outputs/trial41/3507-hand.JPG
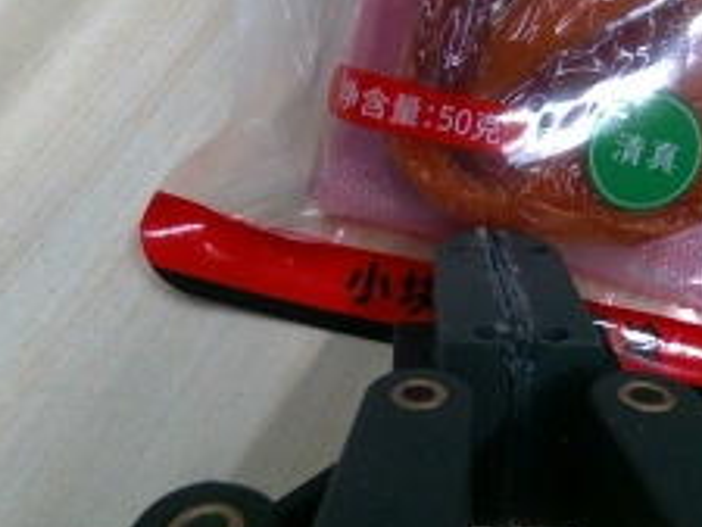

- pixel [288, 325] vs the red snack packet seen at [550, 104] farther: pixel [288, 325]
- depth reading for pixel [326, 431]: 0.108 meters
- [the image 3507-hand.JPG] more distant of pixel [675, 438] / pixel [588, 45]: pixel [588, 45]
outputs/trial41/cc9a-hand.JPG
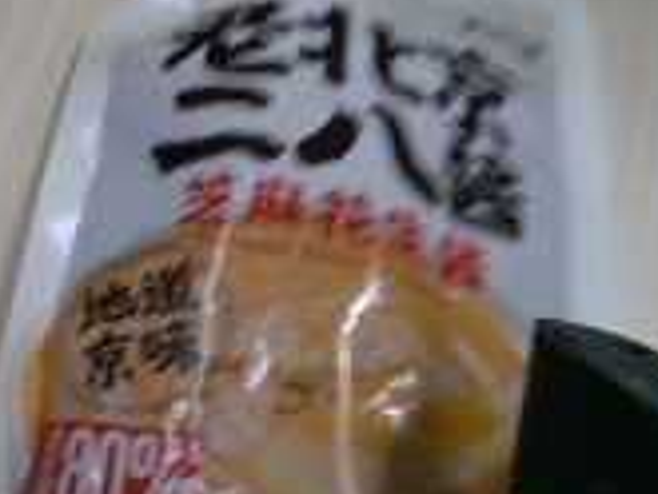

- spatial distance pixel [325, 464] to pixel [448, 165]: 0.053 meters
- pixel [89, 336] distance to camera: 0.111 meters
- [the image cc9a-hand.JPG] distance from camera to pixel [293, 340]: 0.112 meters
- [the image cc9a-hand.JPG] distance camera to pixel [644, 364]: 0.087 meters
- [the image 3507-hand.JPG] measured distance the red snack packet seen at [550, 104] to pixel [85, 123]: 0.081 meters
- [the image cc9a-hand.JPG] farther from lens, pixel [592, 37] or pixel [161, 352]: pixel [592, 37]
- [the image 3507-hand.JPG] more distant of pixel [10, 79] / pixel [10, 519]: pixel [10, 79]
